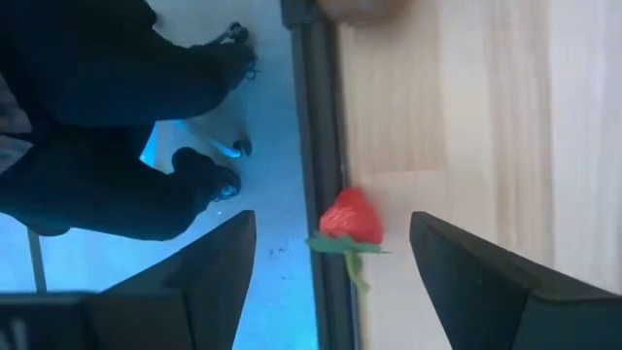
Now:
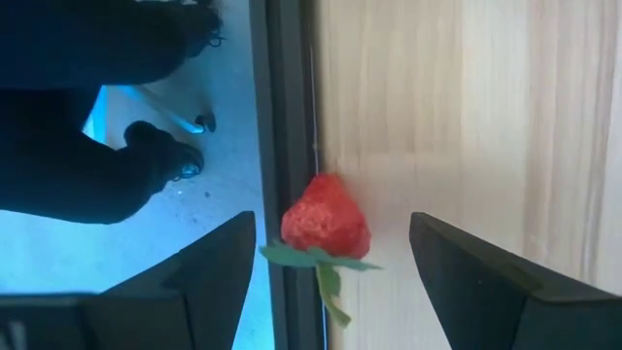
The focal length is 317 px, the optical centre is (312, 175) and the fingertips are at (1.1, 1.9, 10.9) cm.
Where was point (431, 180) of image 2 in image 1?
[426, 191]
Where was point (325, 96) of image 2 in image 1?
[348, 132]
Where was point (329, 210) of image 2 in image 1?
[354, 212]
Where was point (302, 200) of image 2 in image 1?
[334, 206]
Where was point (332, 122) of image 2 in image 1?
[354, 151]
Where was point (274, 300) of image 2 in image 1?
[315, 287]
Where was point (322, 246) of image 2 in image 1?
[349, 235]
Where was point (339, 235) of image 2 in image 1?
[361, 229]
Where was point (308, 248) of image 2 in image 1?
[339, 236]
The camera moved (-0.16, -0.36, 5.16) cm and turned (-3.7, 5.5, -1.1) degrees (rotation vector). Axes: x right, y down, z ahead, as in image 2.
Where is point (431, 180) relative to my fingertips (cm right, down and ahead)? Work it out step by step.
Same point in image 1: (426, 191)
Lens distortion: small
Corrected for the turn = (426, 191) rotated by (3.7, -5.5, 1.1) degrees = (392, 172)
Disparity in x = 392 − 431 = -39 px
Pixels from centre = 392 − 312 = 80 px
Depth = (focal length × move right − pixels from centre × move ahead) ÷ disparity = (317 × (-0.16) − 80 × 5.16) ÷ (-39) = (-50.72 − 412.8) ÷ (-39) = -463.52 ÷ (-39) = 11.9 cm
Right of the camera = (x − centre x) × depth ÷ focal length = (431 − 312) × 11.9 ÷ 317 = 4.5 cm
Down from the camera = (y − centre y) × depth ÷ focal length = (180 − 175) × 11.9 ÷ 317 = 0.2 cm
From the fingertips = (right, down, depth) − fingertips = (4.5, 0.2, 11.9) − (1.1, 1.9, 10.9) = (3.4, -1.7, 1.0) cm
Between the fingers? no
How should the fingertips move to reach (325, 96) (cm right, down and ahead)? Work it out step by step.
Same point in image 1: (348, 132)
Lens distortion: small
Corrected for the turn = (348, 132) rotated by (3.7, -5.5, 1.1) degrees = (319, 112)
Disparity in y = 112 − 96 = 16 px
Pixels from centre = 112 − 175 = -63 px
Depth = (focal length × move down − pixels from centre × move ahead) ÷ disparity = (317 × (-0.36) − (-63) × 5.16) ÷ 16 = (-114.12 − (-325.08)) ÷ 16 = 210.96 ÷ 16 = 13.2 cm
Right of the camera = (x − centre x) × depth ÷ focal length = (325 − 312) × 13.2 ÷ 317 = 0.5 cm
Down from the camera = (y − centre y) × depth ÷ focal length = (96 − 175) × 13.2 ÷ 317 = -3.3 cm
From the fingertips = (right, down, depth) − fingertips = (0.5, -3.3, 13.2) − (1.1, 1.9, 10.9) = (-0.6, -5.2, 2.3) cm
Between the fingers? no
